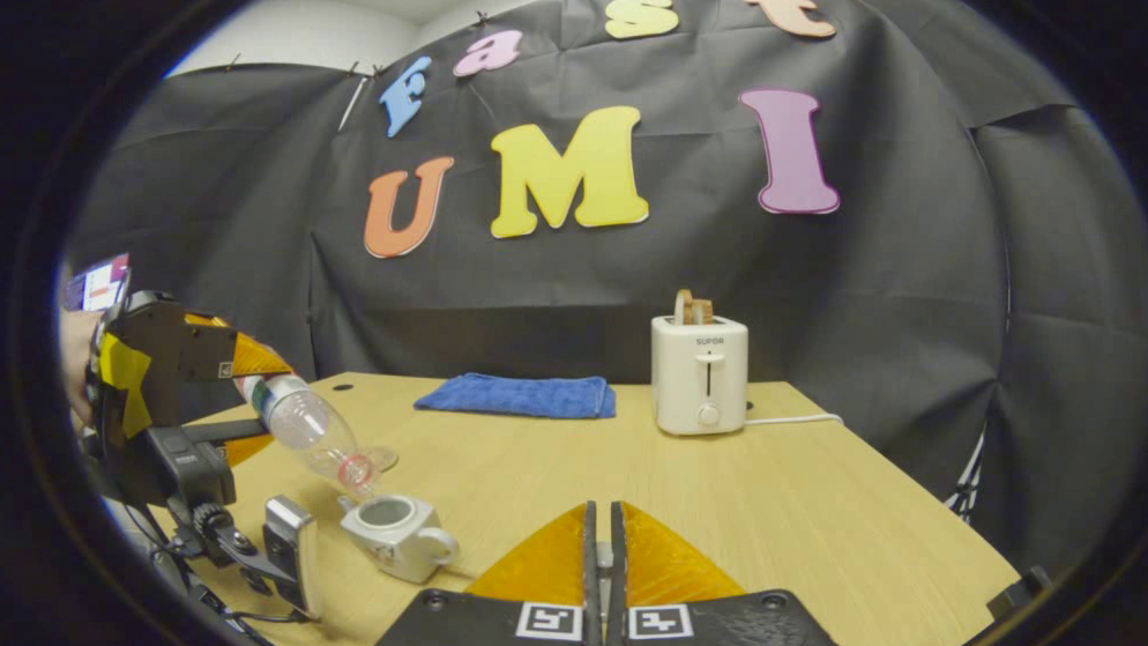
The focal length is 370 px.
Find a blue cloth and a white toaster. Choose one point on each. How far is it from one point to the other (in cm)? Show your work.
Blue cloth: at (484, 394), depth ≈ 61.7 cm
White toaster: at (700, 350), depth ≈ 44.9 cm
Gap across the image ≈ 34.8 cm
Depth gap = 61.7 − 44.9 = 16.8 cm
Straight-line distance = √(gap across the image² + depth gap²) = √(34.8² + 16.8²) = 38.6 cm
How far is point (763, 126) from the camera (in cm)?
51.1
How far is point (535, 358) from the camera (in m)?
0.77
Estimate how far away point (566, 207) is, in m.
0.71
